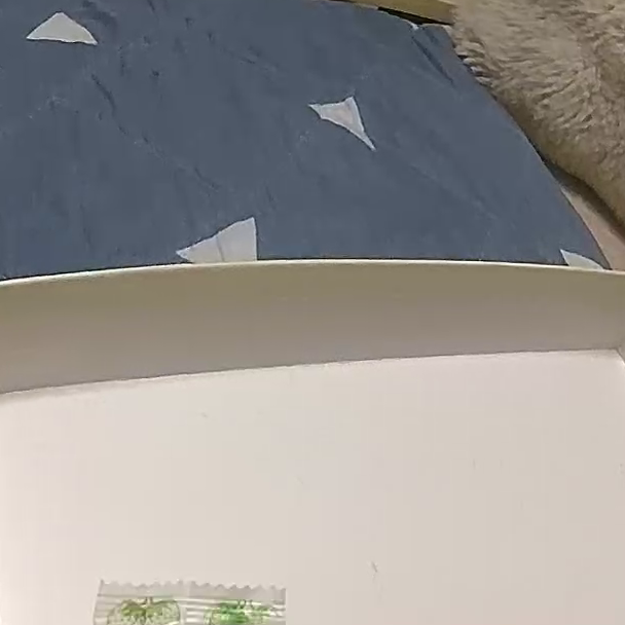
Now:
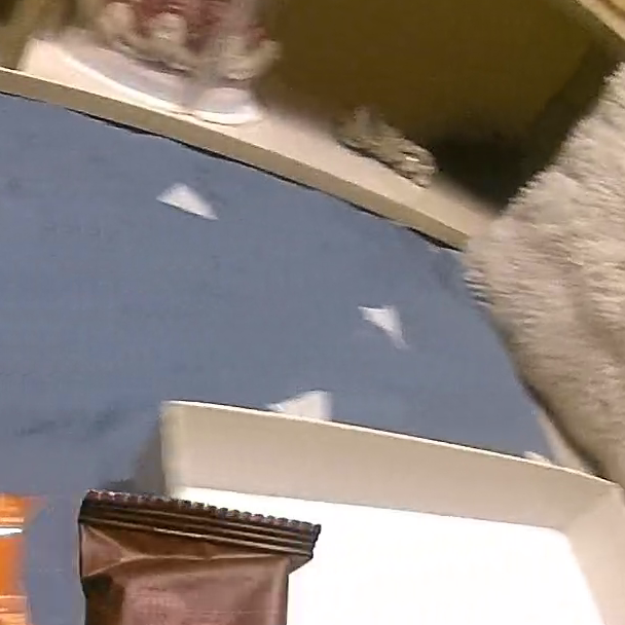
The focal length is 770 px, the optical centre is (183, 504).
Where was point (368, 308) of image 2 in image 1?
[320, 106]
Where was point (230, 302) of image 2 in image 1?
[116, 135]
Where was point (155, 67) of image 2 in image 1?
out of view
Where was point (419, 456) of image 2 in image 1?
[377, 285]
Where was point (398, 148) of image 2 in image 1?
out of view
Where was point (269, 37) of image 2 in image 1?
out of view
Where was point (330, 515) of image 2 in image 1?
[264, 386]
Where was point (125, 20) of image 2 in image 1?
out of view
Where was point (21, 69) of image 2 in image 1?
out of view
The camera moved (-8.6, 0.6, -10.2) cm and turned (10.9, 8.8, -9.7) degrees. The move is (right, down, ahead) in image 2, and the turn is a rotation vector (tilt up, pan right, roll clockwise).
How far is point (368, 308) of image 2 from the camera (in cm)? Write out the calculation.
Match in image 1: (320, 106)
Lens distortion: too large to triangulate
Depth by eye ~ 50.9 cm
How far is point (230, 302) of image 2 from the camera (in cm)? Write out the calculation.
Match in image 1: (116, 135)
Lens distortion: too large to triangulate
Depth by eye ~ 44.3 cm
